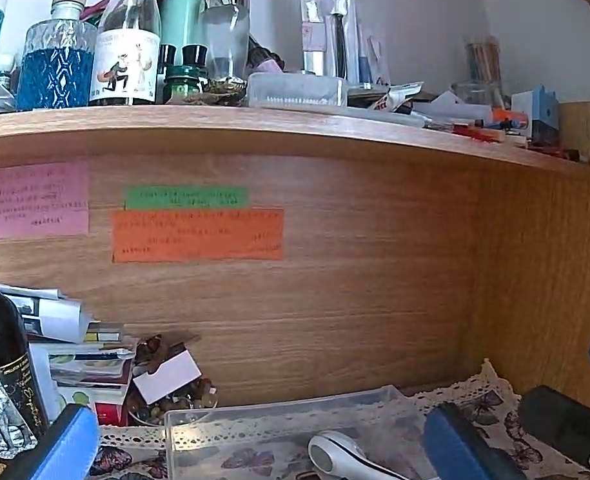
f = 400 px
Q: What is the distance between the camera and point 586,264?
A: 37.6 cm
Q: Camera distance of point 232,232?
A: 47.1 cm
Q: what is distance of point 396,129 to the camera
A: 27.7 cm
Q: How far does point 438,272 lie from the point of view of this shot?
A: 56.8 cm
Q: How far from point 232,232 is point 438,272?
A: 31.2 cm
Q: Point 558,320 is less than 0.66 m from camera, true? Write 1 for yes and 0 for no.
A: 1
